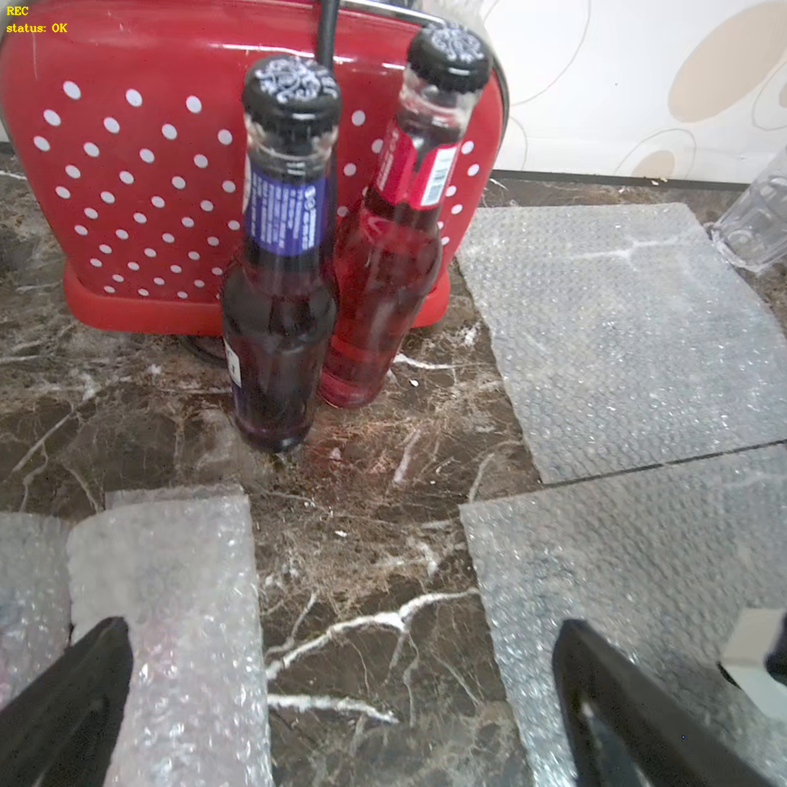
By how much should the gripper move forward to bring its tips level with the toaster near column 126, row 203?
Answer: Approx. 7.0in.
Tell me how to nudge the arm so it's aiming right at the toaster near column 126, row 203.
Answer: Left by 4.3in and up by 2.7in.
